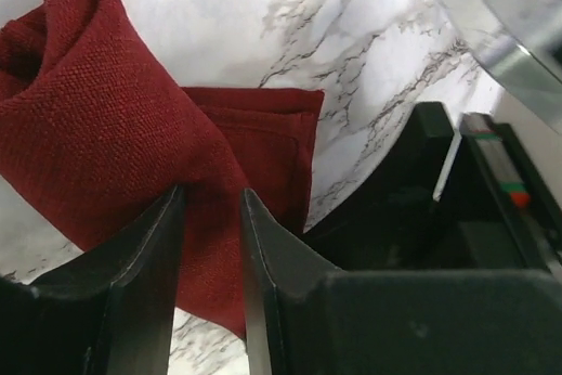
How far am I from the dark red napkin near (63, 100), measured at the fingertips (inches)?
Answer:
2.4 in
